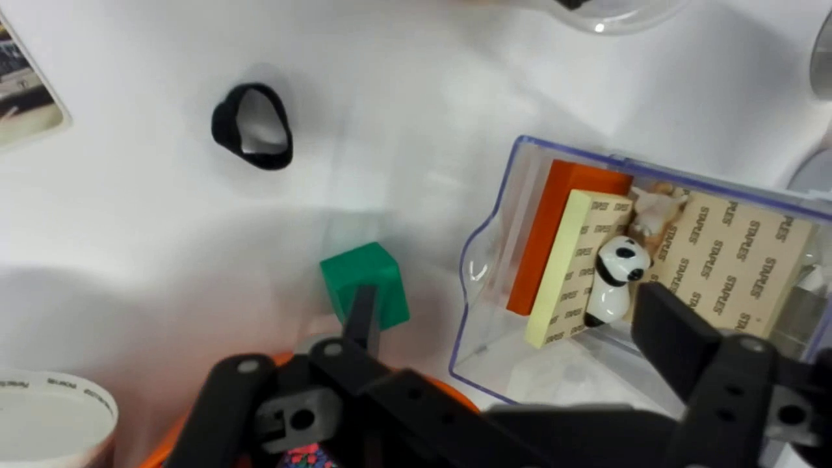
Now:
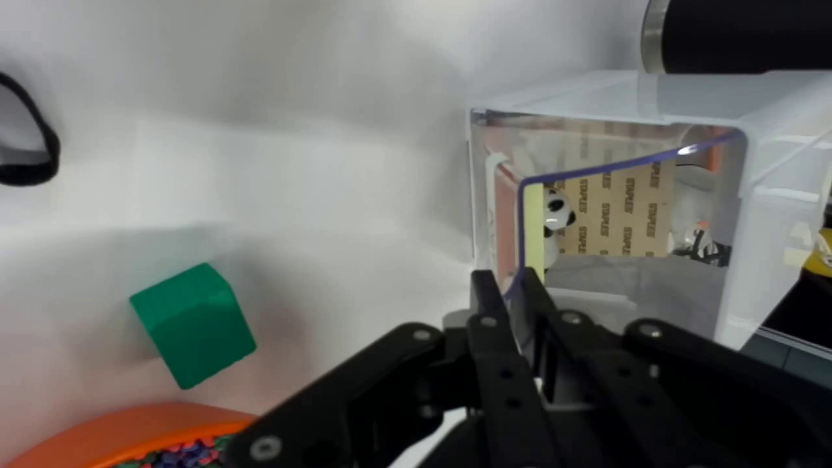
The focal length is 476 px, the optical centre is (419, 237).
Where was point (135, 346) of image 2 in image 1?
[317, 302]
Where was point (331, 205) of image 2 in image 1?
[479, 204]
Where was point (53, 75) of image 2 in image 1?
[295, 87]
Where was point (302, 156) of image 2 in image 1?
[462, 160]
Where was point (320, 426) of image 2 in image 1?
on the gripper
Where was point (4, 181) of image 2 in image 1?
[257, 165]
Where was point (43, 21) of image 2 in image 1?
[294, 47]
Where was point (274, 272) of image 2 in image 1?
[426, 257]
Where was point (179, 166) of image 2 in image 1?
[367, 161]
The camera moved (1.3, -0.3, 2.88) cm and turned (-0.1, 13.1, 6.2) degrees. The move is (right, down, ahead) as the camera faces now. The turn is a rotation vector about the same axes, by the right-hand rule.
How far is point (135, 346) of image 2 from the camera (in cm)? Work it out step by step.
Match in image 1: (317, 302)
Lens distortion: small
Corrected for the turn = (317, 302) rotated by (0.1, -13.1, -6.2) degrees = (204, 324)
Parallax in x = 204 - 135 = 69 px
Pixels from centre = 204 - 419 = -215 px
Depth = (focal length × move right - pixels from centre × move ahead) / parallax = (476 × 1.3 - (-215) × 2.88) / 69 = (618.8 - (-619.2)) / 69 = 1238 / 69 = 17.9 cm
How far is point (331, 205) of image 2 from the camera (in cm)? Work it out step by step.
Match in image 1: (479, 204)
Lens distortion: small
Corrected for the turn = (479, 204) rotated by (0.1, -13.1, -6.2) degrees = (366, 203)
Parallax in x = 366 - 331 = 35 px
Pixels from centre = 366 - 419 = -53 px
Depth = (focal length × move right - pixels from centre × move ahead) / parallax = (476 × 1.3 - (-53) × 2.88) / 35 = (618.8 - (-152.64)) / 35 = 771.44 / 35 = 22.0 cm
